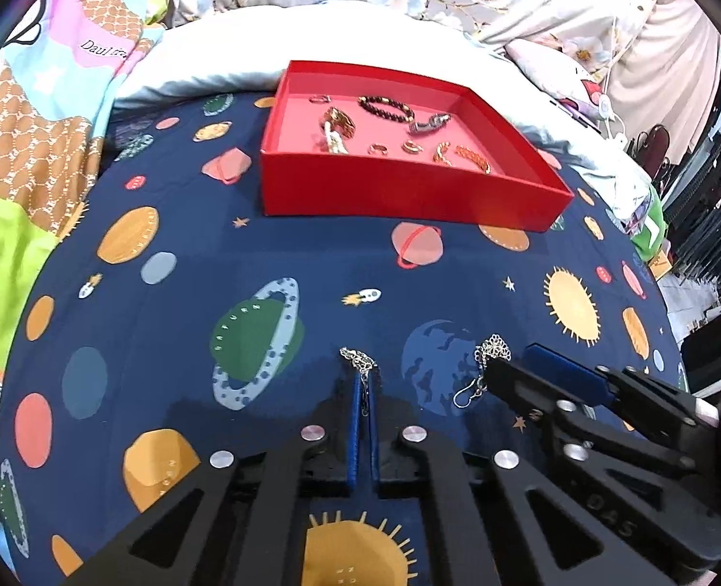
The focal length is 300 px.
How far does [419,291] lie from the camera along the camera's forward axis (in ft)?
0.563

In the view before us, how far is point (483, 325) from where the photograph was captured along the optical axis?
0.548 feet

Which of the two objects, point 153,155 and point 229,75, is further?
point 229,75

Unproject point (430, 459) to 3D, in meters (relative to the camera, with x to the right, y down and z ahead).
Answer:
(0.018, 0.043, 0.066)

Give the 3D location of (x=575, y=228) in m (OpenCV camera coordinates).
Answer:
(0.237, -0.073, 0.259)

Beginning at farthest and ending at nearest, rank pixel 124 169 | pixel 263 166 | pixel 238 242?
pixel 124 169 > pixel 238 242 > pixel 263 166

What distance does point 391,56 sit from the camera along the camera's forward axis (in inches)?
15.06

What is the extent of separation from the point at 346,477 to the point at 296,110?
0.333 m

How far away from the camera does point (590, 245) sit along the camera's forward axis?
0.813 ft

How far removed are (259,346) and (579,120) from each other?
1.073 metres

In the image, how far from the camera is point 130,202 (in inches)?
6.90

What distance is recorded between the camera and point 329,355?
14.2 cm

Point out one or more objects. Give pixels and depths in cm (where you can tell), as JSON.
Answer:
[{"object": "dark bead bracelet", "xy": [384, 105]}, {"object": "small silver chain", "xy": [357, 358]}, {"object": "pale blue pillow", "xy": [210, 68], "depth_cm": 26.0}, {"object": "red box", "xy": [412, 198], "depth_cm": 18.6}, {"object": "hook", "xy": [488, 352]}]

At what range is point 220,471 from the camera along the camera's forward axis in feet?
0.198

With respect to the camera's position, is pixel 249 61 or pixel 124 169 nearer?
pixel 124 169

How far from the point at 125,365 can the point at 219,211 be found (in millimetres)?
117

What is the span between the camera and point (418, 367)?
0.147 meters

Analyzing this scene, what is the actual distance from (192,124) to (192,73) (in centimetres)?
9.8
